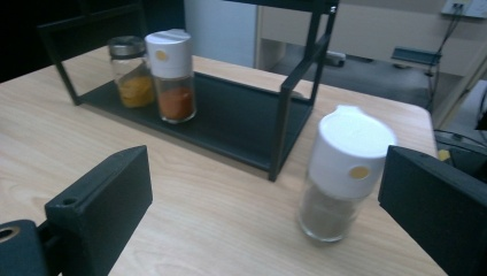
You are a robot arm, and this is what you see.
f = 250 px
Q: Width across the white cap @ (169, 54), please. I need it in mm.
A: 55 mm.
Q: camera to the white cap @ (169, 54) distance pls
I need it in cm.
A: 30.8 cm.
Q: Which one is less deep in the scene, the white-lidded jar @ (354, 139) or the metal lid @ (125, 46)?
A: The white-lidded jar.
